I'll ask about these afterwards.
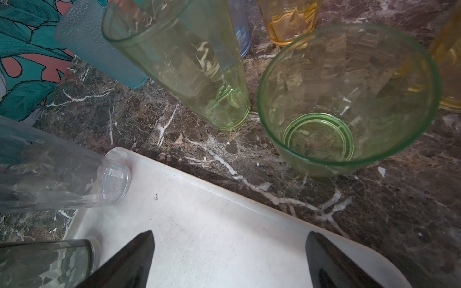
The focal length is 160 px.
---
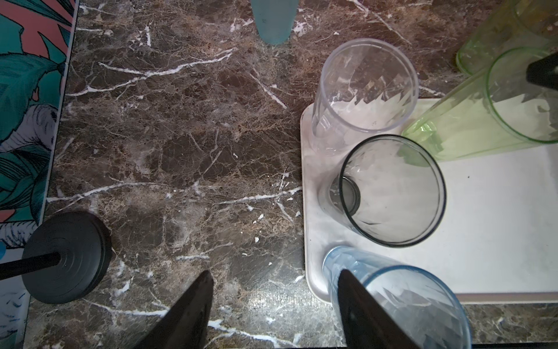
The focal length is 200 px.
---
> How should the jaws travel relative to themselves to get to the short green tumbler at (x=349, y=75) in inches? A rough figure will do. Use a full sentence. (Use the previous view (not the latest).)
The gripper-frame move from the fingertips to the short green tumbler at (x=349, y=75) is 3 in to the right, 3 in up and 3 in forward.
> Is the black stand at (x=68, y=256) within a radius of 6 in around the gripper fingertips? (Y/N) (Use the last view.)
N
